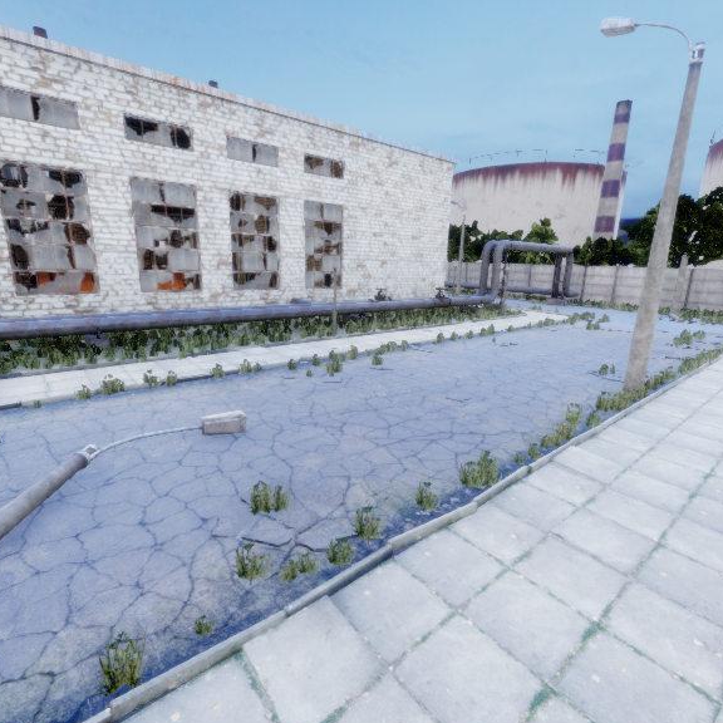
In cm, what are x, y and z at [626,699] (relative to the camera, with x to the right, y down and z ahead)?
(227, 289, 343)

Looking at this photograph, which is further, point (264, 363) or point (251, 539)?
point (264, 363)

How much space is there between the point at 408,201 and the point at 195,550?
27.8 m

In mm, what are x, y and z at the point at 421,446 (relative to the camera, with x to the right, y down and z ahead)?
(1197, 1696, 8060)

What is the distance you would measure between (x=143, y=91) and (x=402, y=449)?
19645 mm

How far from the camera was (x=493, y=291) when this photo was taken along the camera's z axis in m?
30.1

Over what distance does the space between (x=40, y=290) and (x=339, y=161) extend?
17.2 m

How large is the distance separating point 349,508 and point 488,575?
6.92 feet

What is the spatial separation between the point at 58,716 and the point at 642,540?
21.5ft

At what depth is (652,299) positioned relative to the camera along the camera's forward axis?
1110 centimetres

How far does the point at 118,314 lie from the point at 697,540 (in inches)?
713

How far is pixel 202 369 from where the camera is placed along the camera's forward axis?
13.1 metres

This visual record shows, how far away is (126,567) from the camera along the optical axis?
477cm

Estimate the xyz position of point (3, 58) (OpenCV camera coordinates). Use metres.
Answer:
(-13.12, -11.11, 14.79)

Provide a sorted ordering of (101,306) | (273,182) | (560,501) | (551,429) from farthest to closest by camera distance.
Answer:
(273,182) → (101,306) → (551,429) → (560,501)

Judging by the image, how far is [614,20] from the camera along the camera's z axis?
10.9 m

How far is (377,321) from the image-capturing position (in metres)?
23.0

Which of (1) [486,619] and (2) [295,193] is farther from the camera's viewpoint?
(2) [295,193]

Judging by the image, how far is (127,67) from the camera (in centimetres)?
1688

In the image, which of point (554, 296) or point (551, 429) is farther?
point (554, 296)

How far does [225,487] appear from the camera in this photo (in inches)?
254

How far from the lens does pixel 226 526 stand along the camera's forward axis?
5488 mm

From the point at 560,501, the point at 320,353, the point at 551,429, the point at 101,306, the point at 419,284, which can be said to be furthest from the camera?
the point at 419,284
